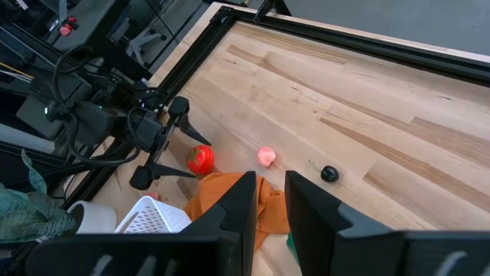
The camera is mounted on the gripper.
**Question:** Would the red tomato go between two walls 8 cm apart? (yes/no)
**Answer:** Yes.

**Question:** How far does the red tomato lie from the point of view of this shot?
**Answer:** 46.7 cm.

